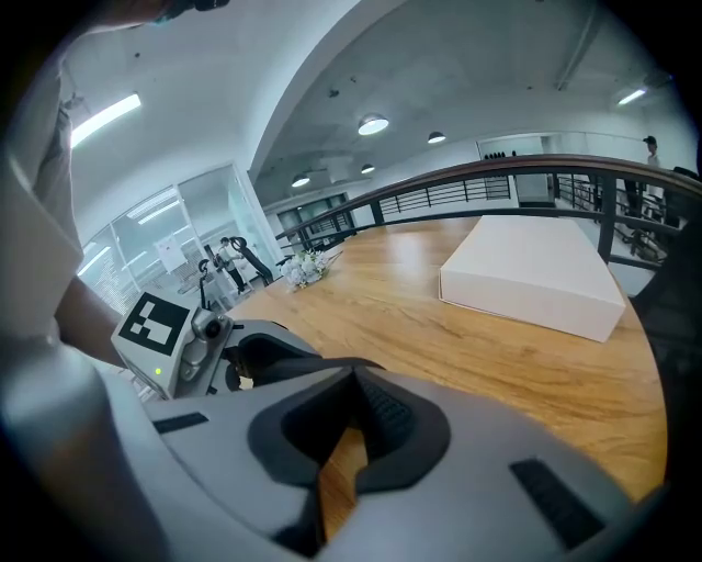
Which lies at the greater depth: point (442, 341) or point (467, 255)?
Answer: That would be point (467, 255).
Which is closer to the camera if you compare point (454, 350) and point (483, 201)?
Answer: Point (454, 350) is closer.
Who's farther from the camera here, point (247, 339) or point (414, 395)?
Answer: I think point (247, 339).
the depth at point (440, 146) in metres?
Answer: 3.715 m or so.
